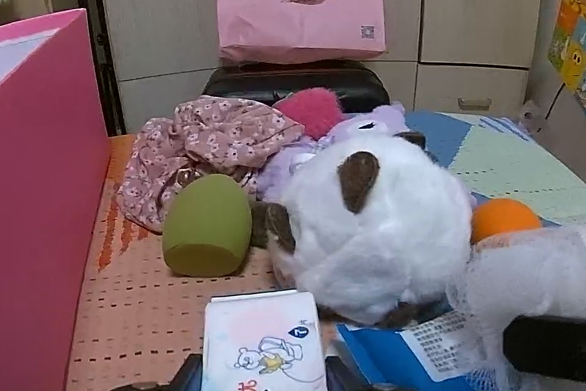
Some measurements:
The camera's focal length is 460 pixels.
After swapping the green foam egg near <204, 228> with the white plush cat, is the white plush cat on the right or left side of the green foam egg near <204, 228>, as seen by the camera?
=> left
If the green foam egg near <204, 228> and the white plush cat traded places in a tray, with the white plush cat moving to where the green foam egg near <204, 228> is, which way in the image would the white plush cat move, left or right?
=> left
